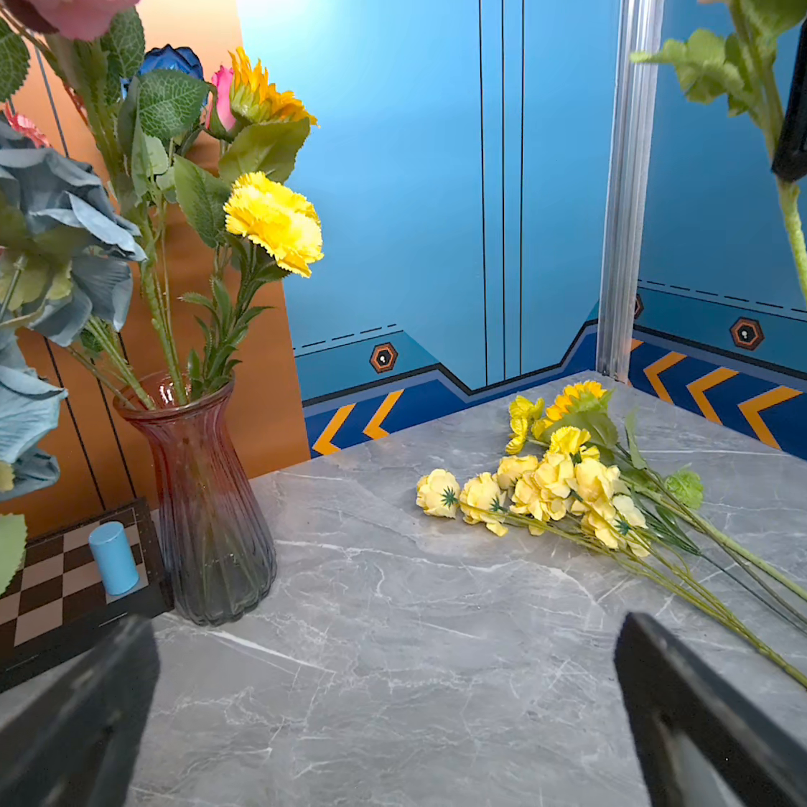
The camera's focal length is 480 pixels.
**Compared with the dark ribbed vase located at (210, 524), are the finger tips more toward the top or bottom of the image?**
bottom

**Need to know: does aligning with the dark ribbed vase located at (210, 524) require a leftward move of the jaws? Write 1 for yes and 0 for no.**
1

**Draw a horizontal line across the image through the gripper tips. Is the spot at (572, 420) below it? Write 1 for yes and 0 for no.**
0

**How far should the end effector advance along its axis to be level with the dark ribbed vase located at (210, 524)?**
about 26.0 cm

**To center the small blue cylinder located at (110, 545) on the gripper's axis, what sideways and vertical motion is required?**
left: 25.4 cm, down: 24.5 cm

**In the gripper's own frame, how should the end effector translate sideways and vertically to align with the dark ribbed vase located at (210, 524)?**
left: 15.8 cm, down: 22.0 cm

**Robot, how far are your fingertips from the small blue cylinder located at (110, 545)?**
about 44.0 cm

